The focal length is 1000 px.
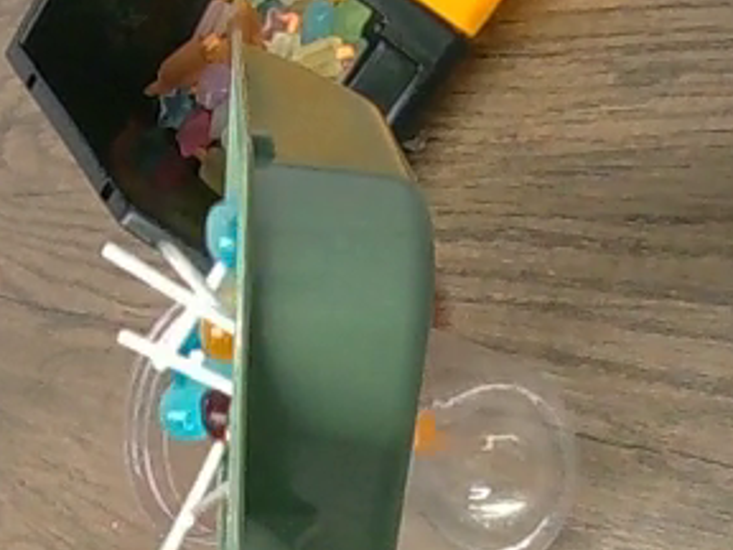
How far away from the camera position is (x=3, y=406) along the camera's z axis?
1.721 feet

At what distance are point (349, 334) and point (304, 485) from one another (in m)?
0.020

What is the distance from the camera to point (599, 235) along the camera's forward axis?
0.327m

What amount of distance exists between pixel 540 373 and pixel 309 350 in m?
0.224

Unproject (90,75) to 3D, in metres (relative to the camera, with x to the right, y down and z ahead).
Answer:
(-0.128, -0.091, 0.459)

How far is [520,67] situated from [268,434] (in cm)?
27.2

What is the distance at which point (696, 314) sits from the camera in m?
0.300

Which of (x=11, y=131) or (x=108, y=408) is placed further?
(x=11, y=131)

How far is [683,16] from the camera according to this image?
330 millimetres

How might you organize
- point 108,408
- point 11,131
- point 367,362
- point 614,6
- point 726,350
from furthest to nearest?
point 11,131 → point 108,408 → point 614,6 → point 726,350 → point 367,362

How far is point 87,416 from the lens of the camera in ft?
1.551

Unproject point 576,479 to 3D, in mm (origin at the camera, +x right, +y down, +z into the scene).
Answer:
(64, 63, 308)

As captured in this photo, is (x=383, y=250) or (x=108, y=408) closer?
(x=383, y=250)

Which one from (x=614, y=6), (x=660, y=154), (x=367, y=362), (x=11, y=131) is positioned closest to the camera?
(x=367, y=362)

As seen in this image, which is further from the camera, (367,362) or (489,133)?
(489,133)

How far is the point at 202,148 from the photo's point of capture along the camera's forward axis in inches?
17.53

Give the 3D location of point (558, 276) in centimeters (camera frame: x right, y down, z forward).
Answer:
(6.2, 0.1, 33.2)

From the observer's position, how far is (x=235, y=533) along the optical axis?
109 millimetres

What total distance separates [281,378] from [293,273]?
1.2 centimetres

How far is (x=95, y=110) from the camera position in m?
0.436

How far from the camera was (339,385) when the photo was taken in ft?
0.374

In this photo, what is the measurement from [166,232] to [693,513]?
0.648 ft

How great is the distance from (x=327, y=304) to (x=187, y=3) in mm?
391
